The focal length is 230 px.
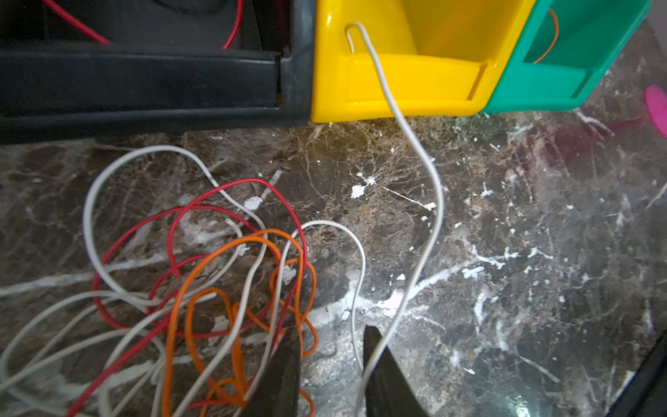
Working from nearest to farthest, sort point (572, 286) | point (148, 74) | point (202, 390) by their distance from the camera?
point (148, 74) < point (202, 390) < point (572, 286)

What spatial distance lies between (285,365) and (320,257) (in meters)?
0.063

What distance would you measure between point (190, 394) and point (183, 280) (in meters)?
0.044

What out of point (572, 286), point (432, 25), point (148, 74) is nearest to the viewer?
point (148, 74)

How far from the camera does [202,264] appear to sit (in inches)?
4.02

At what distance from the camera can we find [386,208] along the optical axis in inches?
6.00

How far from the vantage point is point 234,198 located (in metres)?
0.123

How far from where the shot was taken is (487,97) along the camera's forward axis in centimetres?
14.8

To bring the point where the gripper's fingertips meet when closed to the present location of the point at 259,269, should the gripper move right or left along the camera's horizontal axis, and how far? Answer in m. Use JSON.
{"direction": "left", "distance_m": 0.037}

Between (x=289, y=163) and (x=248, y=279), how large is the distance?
6.4 cm

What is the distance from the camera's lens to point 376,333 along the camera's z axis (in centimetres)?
8.9

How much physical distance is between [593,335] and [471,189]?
0.525 ft

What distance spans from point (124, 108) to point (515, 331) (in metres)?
0.254

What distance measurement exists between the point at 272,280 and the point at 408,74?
0.403 feet

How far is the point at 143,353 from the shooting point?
0.100m

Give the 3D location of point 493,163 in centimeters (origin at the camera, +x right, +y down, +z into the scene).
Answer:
(13.5, -3.5, 19.4)

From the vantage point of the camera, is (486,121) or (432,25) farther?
(486,121)

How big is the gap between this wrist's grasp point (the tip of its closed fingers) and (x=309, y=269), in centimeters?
4.1

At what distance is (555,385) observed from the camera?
172 millimetres

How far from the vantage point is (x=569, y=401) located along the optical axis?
6.83 inches

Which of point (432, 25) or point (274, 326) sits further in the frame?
point (432, 25)

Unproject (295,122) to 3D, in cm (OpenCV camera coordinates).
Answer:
(-1.7, -3.8, 11.2)

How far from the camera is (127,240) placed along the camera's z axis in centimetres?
10.6

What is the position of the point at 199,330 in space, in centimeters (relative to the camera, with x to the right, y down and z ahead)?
(-6.0, 5.3, 10.8)

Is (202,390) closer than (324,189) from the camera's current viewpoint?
Yes

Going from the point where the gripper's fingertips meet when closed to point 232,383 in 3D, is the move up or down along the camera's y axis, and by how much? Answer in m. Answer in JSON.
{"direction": "down", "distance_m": 0.025}

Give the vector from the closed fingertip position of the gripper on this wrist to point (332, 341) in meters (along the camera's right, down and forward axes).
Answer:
(0.001, 0.017, 0.031)
